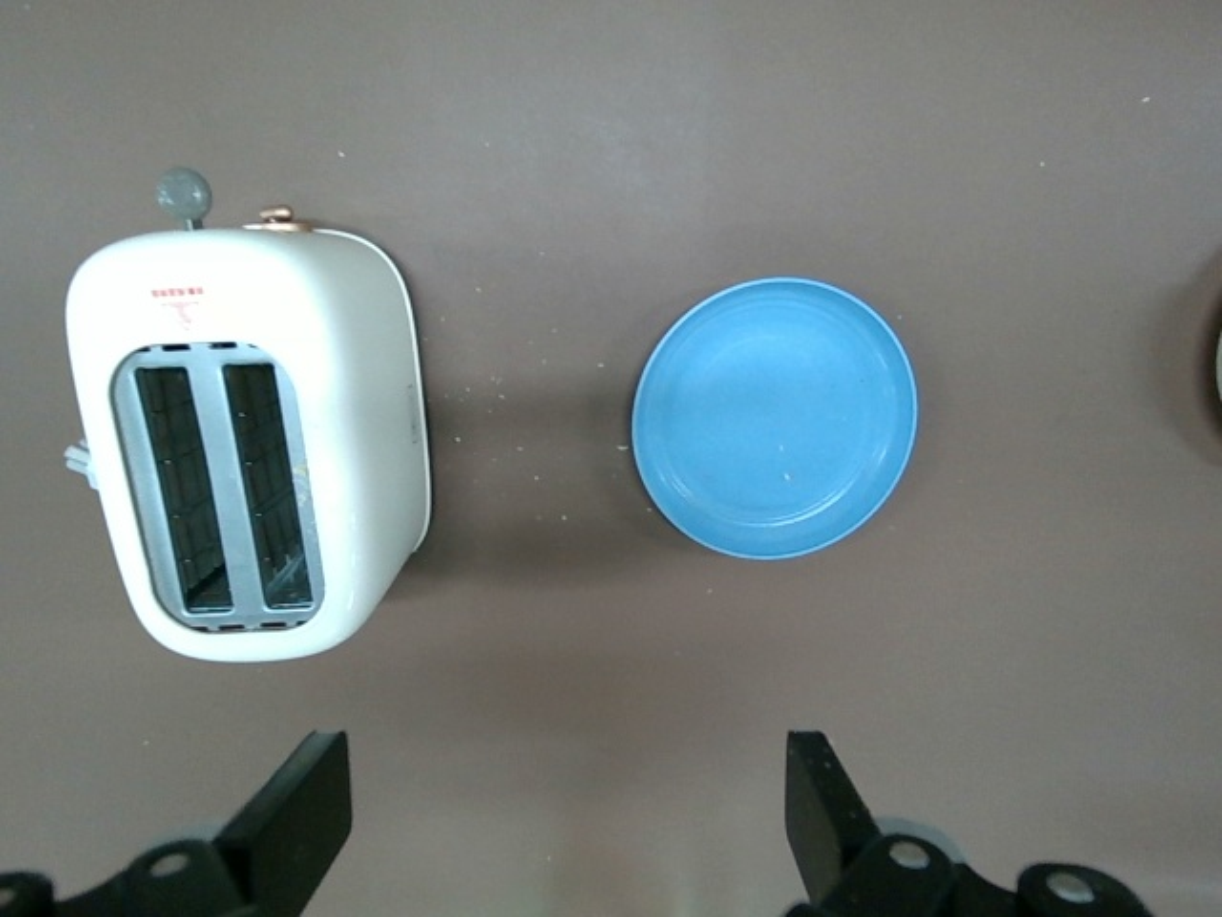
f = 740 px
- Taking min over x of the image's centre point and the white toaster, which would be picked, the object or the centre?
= the object
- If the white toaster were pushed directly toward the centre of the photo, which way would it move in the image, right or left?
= right
